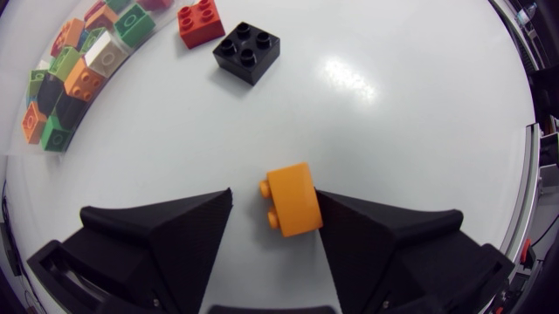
depth reading for the orange brick near <293, 200> ... 3in.
distance camera to the black brick near <247, 51> ... 4in.
the black brick near <247, 51> to the red brick near <201, 21> dist ... 2in.
the red brick near <201, 21> camera range ... 5in.
